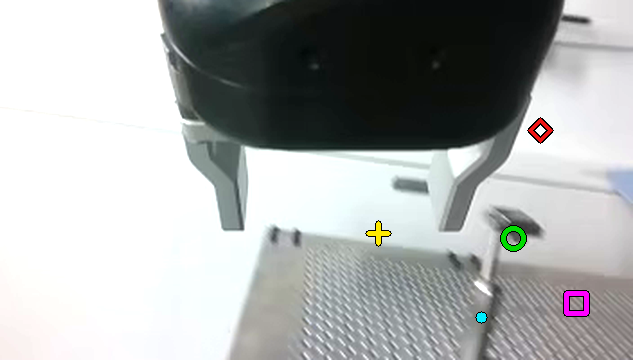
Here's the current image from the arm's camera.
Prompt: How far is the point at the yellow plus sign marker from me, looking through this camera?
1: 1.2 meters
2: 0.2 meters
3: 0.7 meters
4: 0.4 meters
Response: 1

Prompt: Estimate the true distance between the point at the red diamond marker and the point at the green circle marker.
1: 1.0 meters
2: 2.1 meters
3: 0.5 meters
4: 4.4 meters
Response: 1

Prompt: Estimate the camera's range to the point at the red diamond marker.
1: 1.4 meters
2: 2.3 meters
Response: 1

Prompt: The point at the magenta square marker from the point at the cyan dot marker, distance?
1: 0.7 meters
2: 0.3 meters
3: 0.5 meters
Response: 3

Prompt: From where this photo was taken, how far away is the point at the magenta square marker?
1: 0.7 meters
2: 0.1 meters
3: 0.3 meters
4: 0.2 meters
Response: 1

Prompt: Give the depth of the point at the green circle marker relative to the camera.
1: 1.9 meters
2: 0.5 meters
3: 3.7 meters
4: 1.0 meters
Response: 2

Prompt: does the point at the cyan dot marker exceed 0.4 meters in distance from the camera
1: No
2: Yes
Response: 1

